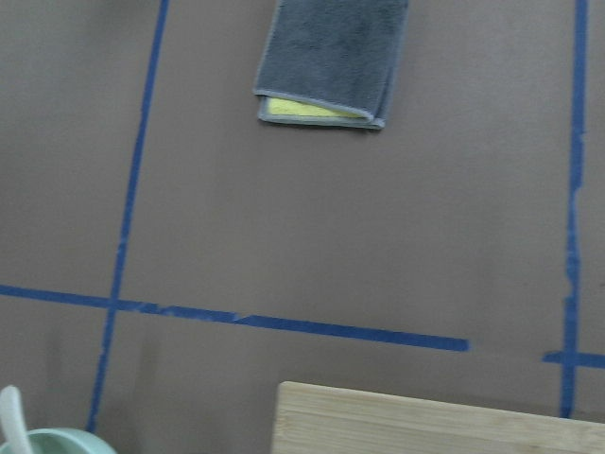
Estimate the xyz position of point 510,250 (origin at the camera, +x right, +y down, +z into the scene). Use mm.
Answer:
(168, 20, 354)

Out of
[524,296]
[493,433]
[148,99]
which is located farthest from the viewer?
[148,99]

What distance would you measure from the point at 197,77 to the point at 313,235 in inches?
8.09

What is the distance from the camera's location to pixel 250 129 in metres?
0.422

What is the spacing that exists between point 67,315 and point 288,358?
0.747ft

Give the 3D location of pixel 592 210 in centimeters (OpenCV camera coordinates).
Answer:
(22.9, -1.2, 34.6)

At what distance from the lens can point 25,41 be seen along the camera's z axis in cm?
50.3

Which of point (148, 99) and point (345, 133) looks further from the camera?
point (148, 99)

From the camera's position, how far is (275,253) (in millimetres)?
396

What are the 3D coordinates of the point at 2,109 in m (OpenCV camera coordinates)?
(-0.341, -0.132, 0.493)

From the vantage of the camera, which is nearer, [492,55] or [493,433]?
[493,433]

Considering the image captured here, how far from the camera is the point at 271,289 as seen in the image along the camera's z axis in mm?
391

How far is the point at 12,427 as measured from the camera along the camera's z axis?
34.9 centimetres

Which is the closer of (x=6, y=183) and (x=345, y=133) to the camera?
(x=345, y=133)

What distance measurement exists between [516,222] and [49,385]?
0.453 metres

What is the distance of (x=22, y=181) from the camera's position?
18.49 inches

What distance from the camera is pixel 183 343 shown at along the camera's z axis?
1.313ft

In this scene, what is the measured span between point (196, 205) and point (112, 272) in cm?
10.7

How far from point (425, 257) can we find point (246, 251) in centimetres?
15.9

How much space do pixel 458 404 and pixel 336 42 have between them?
1.080ft

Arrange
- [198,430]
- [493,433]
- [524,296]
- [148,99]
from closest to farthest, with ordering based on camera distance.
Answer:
1. [493,433]
2. [524,296]
3. [198,430]
4. [148,99]

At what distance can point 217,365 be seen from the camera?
0.390m

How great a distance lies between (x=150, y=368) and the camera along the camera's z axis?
403mm
